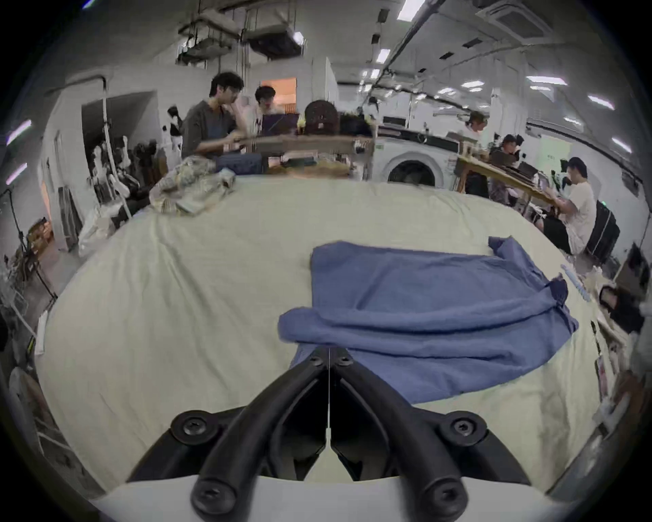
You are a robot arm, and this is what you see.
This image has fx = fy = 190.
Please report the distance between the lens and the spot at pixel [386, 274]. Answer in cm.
Approx. 32.4 cm.
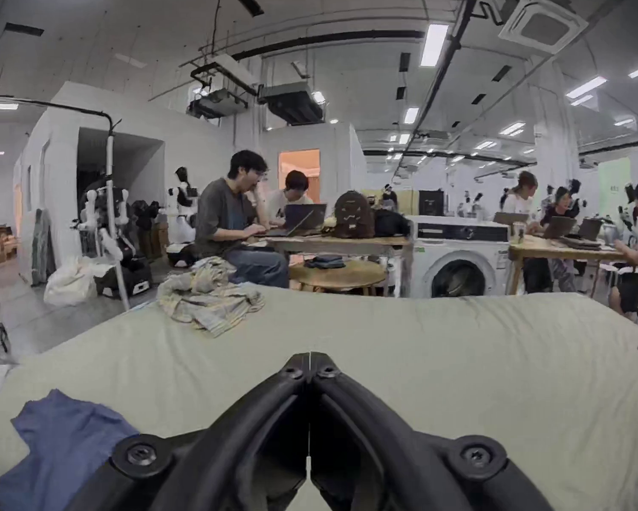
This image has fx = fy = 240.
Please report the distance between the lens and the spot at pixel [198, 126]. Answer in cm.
Approx. 467.2 cm.
